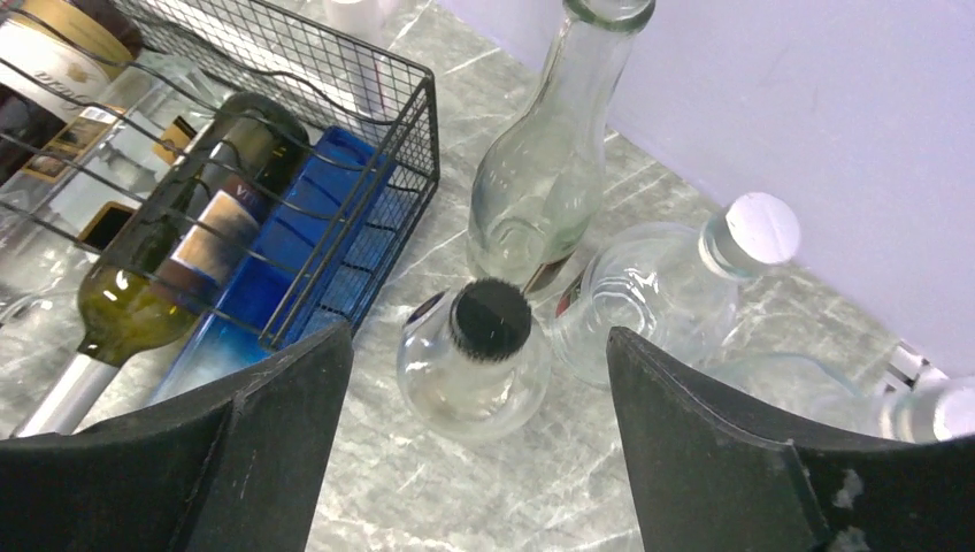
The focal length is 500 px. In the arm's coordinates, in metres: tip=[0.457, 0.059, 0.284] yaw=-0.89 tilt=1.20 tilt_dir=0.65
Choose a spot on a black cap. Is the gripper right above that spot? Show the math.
Black cap: pixel (489, 311)
Where the gripper would land: (474, 349)
Offset right in the image ≈ 0.005 m
Offset up in the image ≈ 0.013 m
Image right, in the arm's axes = (cos(yaw), sin(yaw)) = (cos(-0.89), sin(-0.89)) = (0.629, -0.777)
Image up, in the arm's axes = (-sin(yaw), cos(yaw)) = (0.777, 0.629)
Move = offset right × image right + offset up × image up = 0.005 × (0.629, -0.777) + 0.013 × (0.777, 0.629) = (0.013, 0.004) m
Goal = tip + move = (0.457, 0.059) + (0.013, 0.004) = (0.470, 0.063) m
Length of the move = √(0.013² + 0.004²) = 0.014 m
Lined up (within 0.02 m)? 0.014 < 0.02, so yes
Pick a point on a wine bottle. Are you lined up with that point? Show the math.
Wine bottle: pixel (140, 309)
Where the gripper would land: (474, 349)
Offset right in the image ≈ -0.222 m
Offset up in the image ≈ 0.054 m
Image right, in the arm's axes = (cos(yaw), sin(yaw)) = (cos(-0.89), sin(-0.89)) = (0.629, -0.777)
Image up, in the arm's axes = (-sin(yaw), cos(yaw)) = (0.777, 0.629)
Move = offset right × image right + offset up × image up = -0.222 × (0.629, -0.777) + 0.054 × (0.777, 0.629) = (-0.098, 0.206) m
Goal = tip + move = (0.457, 0.059) + (-0.098, 0.206) = (0.359, 0.265) m
Length of the move = √((-0.098)² + 0.206²) = 0.228 m
Lined up (within 0.02 m)? 0.228 ≥ 0.02, so no
